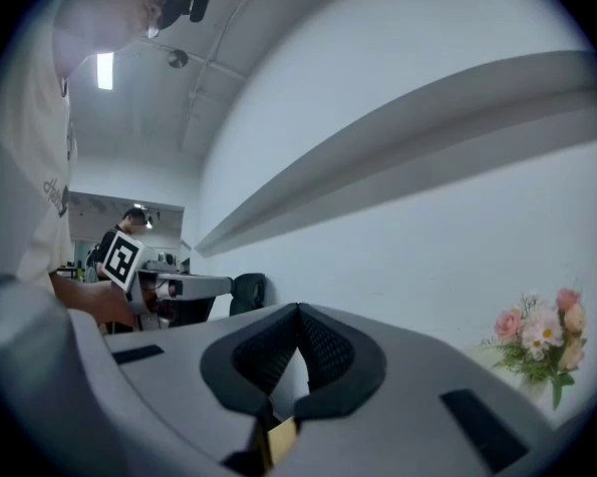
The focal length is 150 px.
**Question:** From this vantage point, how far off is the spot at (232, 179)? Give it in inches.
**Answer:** 33.8 inches

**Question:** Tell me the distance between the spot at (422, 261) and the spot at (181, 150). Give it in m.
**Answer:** 3.224 metres

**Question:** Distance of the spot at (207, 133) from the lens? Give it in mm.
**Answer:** 1749 millimetres

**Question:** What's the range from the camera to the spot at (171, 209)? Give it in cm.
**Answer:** 213.4 centimetres

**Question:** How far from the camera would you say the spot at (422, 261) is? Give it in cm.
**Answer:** 31.1 centimetres

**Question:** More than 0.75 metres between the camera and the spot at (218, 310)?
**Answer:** Yes

